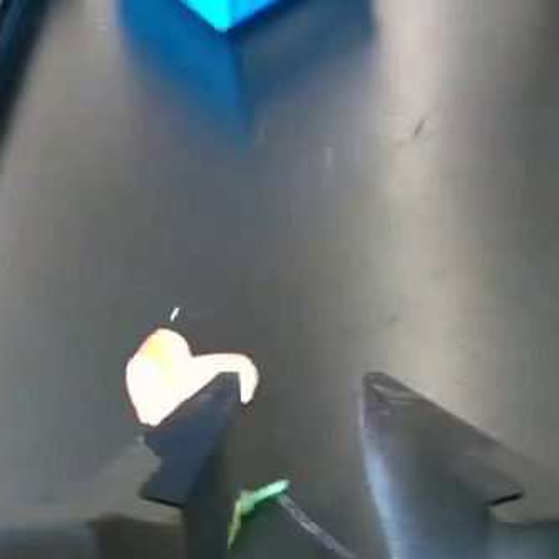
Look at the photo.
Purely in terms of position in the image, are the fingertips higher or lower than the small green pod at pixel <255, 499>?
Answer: higher
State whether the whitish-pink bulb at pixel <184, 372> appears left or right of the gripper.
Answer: left
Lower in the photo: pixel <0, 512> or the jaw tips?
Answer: pixel <0, 512>
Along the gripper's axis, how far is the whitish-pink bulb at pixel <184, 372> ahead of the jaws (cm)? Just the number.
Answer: 5.5
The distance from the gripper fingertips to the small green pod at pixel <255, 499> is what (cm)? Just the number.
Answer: 6.0
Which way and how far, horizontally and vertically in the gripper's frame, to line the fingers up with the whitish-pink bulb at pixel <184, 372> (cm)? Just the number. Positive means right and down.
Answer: [-3.3, 2.2]
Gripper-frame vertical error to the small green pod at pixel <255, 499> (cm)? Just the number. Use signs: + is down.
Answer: 5.0
